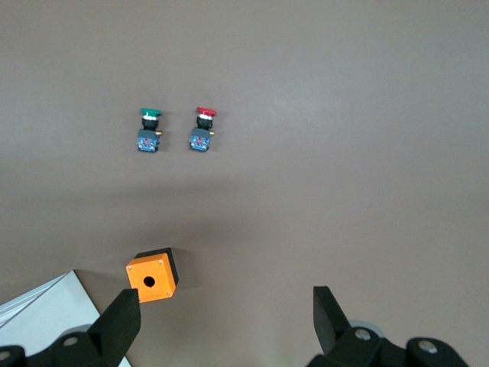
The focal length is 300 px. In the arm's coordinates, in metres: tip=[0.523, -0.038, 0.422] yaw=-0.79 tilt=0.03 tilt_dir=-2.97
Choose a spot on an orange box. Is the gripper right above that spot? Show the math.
Orange box: pixel (151, 271)
Going straight down, the gripper lands at: (242, 183)
Error right in the picture: about -0.173 m
Error up in the picture: about -0.155 m
Picture right, in the arm's axes = (cos(yaw), sin(yaw)) = (cos(-0.79), sin(-0.79)) = (0.704, -0.710)
Picture up, in the arm's axes = (-sin(yaw), cos(yaw)) = (0.710, 0.704)
Move = error right * picture right + error up * picture up = -0.173 * (0.704, -0.710) + (-0.155) * (0.710, 0.704) = (-0.232, 0.014) m
New position = tip + move = (0.523, -0.038) + (-0.232, 0.014) = (0.291, -0.024) m
Length of the move = sqrt((-0.232)^2 + 0.014^2) = 0.232 m
Lined up (within 0.02 m)? 0.232 >= 0.02, so no
